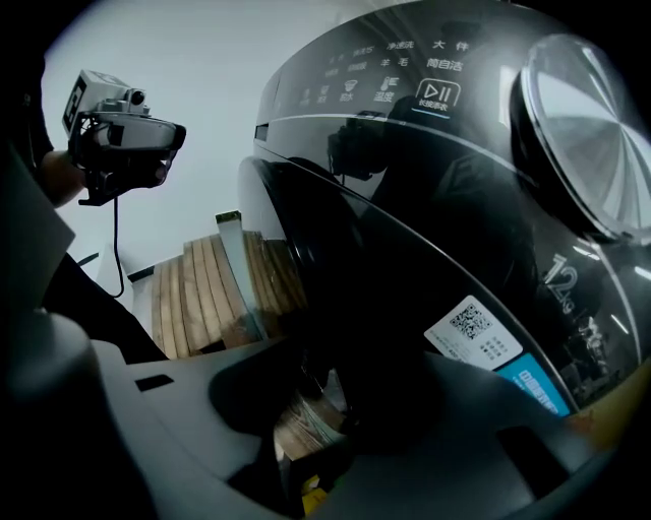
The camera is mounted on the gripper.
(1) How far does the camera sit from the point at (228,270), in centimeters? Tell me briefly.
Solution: From where the picture was taken, the point at (228,270) is about 97 cm away.
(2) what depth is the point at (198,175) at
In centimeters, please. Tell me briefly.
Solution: Looking through the camera, the point at (198,175) is about 87 cm away.
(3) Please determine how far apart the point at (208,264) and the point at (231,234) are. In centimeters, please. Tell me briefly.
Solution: distance from the point at (208,264) to the point at (231,234) is roughly 38 cm
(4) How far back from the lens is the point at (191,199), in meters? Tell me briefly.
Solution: The distance from the camera to the point at (191,199) is 0.93 m.
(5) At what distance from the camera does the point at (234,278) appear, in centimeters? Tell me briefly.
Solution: The range from the camera to the point at (234,278) is 93 cm.
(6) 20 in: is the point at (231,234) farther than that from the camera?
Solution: yes
